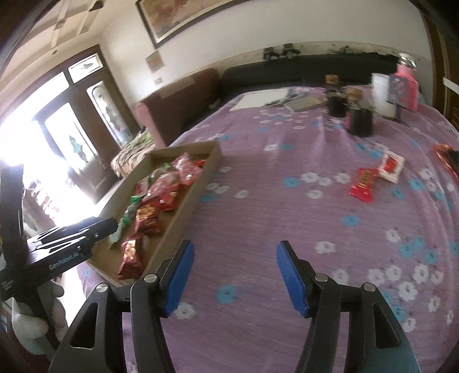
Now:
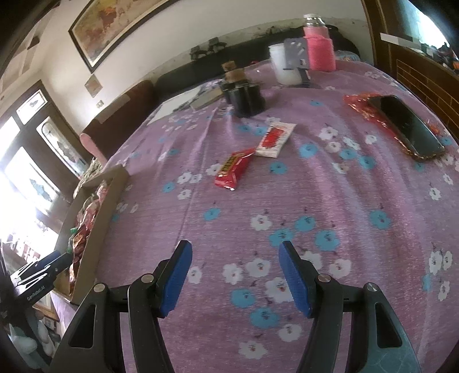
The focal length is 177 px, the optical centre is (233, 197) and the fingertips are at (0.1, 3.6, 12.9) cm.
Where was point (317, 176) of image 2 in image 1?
[424, 207]
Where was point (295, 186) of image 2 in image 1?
[411, 211]
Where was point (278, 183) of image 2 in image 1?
[400, 206]
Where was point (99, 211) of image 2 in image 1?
[194, 187]
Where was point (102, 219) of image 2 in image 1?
[194, 197]
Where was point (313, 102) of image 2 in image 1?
[412, 141]
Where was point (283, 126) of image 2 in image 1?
[395, 156]
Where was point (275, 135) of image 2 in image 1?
[392, 163]
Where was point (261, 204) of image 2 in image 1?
[391, 221]
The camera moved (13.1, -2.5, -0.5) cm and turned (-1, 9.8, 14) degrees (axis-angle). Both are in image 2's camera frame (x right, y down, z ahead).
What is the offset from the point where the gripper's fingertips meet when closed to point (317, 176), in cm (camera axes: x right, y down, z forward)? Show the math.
Match in image 1: (424, 207)
Lens distortion: too large to triangulate
Depth ~ 17.3 cm
Right of the camera ~ 8.9 cm
Down from the camera ~ -2.3 cm
Offset = (right, down, depth) - fingertips = (8.9, -2.3, 17.3) - (0.1, 3.6, 12.9) = (8.8, -5.9, 4.4) cm
Between the fingers? no
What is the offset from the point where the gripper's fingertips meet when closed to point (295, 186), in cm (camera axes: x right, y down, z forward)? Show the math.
Match in image 1: (411, 211)
Lens distortion: too large to triangulate
Depth ~ 17.6 cm
Right of the camera ~ 6.4 cm
Down from the camera ~ -1.1 cm
Offset = (right, down, depth) - fingertips = (6.4, -1.1, 17.6) - (0.1, 3.6, 12.9) = (6.3, -4.7, 4.7) cm
Between the fingers? no
